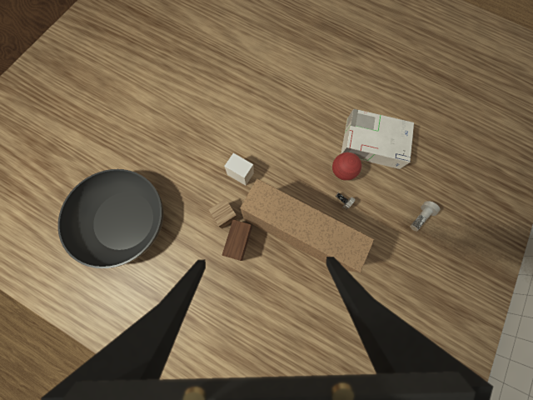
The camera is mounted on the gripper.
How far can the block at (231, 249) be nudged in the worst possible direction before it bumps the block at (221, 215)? About 7 millimetres
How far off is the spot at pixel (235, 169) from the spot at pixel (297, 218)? About 161 millimetres
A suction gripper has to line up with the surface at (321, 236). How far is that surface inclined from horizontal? About 0°
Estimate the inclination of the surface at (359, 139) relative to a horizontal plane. About 0°
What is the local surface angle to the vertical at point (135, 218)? About 90°
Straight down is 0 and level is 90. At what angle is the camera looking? About 14°
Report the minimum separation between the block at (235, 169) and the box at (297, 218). About 33 millimetres
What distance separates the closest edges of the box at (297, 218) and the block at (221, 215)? About 13 millimetres
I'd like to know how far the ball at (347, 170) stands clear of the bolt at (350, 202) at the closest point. About 26 millimetres
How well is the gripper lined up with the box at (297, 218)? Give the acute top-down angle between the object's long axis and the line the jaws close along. About 29°
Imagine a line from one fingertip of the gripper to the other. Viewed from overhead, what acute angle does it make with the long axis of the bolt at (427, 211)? About 44°
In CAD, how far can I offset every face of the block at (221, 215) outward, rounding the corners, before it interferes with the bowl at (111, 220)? About 82 millimetres
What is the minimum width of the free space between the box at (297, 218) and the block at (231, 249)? About 7 millimetres
